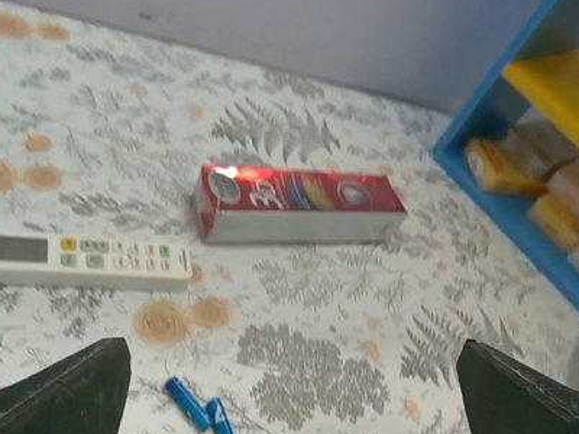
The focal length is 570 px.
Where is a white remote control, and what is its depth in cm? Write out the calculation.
Location: (7, 258)
Opposite edges: (81, 285), (84, 236)
Apparent size = √((84 - 81)² + (285 - 236)²) = 49 px
Real size ≈ 3.6 cm
Depth = focal length × real size / apparent size = 570 × 3.6 / 49 = 41.9 cm
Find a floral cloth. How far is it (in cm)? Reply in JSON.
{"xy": [0, 115], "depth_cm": 47.9}
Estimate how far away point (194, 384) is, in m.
0.41
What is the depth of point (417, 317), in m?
0.53
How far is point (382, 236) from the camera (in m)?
0.56
